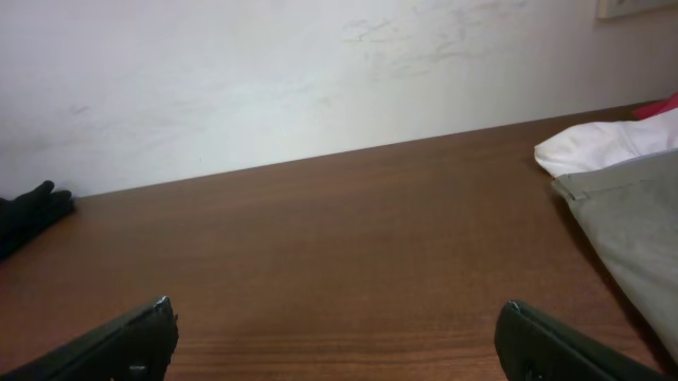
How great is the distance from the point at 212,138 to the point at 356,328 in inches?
19.19

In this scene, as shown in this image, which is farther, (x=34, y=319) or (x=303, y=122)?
(x=303, y=122)

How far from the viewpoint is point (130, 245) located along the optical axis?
0.51 metres

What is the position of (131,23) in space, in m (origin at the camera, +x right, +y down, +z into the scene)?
(-0.338, -0.274, 0.564)

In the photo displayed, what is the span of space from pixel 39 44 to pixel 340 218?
610 millimetres

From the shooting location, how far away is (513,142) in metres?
0.53

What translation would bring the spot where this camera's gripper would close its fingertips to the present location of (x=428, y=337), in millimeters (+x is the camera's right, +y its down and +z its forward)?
(74, 84, 180)

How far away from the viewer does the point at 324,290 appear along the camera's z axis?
0.34m

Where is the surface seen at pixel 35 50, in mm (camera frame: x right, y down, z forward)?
(-525, -243, 595)

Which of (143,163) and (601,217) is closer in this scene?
(601,217)

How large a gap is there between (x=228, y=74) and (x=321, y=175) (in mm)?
239

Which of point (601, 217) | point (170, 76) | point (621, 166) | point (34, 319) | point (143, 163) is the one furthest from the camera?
point (143, 163)

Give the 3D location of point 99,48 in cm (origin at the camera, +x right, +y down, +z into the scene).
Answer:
(-40.8, -24.3, 58.6)

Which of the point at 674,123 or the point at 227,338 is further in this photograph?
the point at 674,123

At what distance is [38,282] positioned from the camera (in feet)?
1.57

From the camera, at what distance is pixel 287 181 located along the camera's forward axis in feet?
1.92

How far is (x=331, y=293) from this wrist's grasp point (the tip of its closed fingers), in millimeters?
253

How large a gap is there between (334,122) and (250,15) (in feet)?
0.72

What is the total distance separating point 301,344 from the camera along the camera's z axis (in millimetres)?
295

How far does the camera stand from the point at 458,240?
0.36m

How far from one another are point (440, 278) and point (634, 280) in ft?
0.47

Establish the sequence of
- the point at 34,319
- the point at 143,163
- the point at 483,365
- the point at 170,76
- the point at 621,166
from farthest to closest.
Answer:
1. the point at 143,163
2. the point at 170,76
3. the point at 34,319
4. the point at 621,166
5. the point at 483,365

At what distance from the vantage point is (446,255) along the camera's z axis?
34.8 cm

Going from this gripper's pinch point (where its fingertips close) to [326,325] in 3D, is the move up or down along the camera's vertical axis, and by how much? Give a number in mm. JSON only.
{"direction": "down", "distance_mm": 87}

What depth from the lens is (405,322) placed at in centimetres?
29.1

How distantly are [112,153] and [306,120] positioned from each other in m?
0.40

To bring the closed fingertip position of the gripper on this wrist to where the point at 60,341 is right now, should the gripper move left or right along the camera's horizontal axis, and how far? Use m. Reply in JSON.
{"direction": "left", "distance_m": 0.294}
